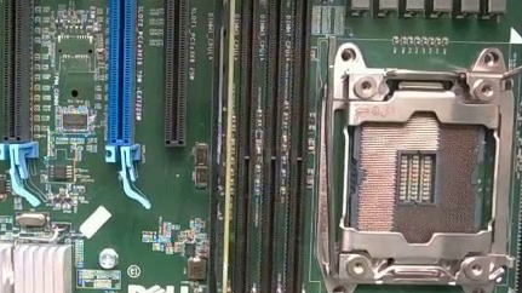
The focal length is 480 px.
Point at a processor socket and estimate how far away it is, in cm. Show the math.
Position in the image: (418, 142)
Endpoints: (413, 284), (417, 71)
Size in the image = √((417 - 413)² + (284 - 71)²) = 213 px
Physical size ≈ 8.4 cm
Depth = focal length · physical size / size in the image = 480 · 8.4 / 213 = 18.9 cm
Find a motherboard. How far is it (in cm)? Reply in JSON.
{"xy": [219, 72], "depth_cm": 18.6}
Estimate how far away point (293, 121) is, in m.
0.186
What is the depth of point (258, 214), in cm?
18.8
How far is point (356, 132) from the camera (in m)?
0.186
